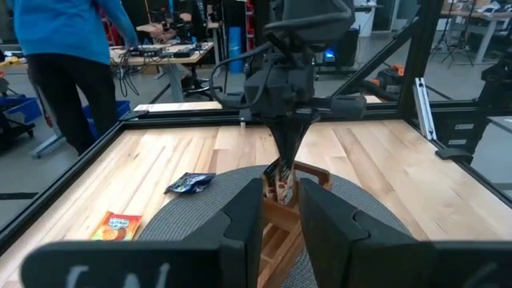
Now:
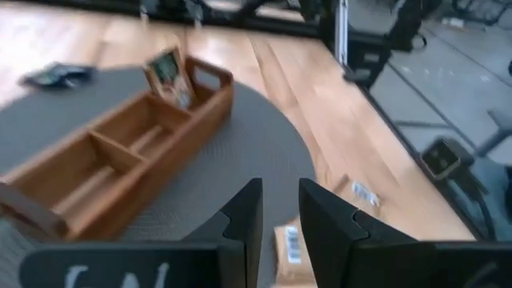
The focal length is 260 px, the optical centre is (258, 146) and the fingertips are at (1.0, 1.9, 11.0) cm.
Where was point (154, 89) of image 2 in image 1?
[266, 193]
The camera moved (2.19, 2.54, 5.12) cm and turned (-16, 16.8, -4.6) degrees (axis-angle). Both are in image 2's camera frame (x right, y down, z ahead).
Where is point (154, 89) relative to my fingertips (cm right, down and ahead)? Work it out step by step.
In image 1: (266, 193)
Lens distortion: small
Without the rotation = (266, 193) rotated by (16, -16.8, 4.6) degrees = (187, 117)
Shift in x = 187 - 154 = 33 px
Pixels from centre = 187 - 258 = -71 px
Depth = (focal length × move right - pixels from centre × move ahead) / shift = (260 × 2.19 - (-71) × 5.12) / 33 = (569.4 - (-363.52)) / 33 = 932.92 / 33 = 28.3 cm
Right of the camera = (x - centre x) × depth / focal length = (154 - 258) × 28.3 / 260 = -11.3 cm
Down from the camera = (y - centre y) × depth / focal length = (89 - 146) × 28.3 / 260 = -6.2 cm
From the fingertips = (right, down, depth) - fingertips = (-11.3, -6.2, 28.3) - (1.0, 1.9, 11.0) = (-12.3, -8.1, 17.3) cm
Between the fingers? no
